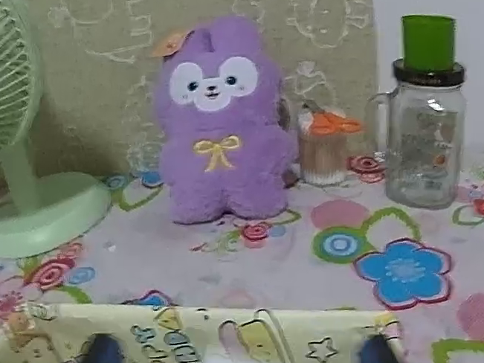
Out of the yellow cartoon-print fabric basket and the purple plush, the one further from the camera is the purple plush.
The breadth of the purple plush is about 12.1 cm.
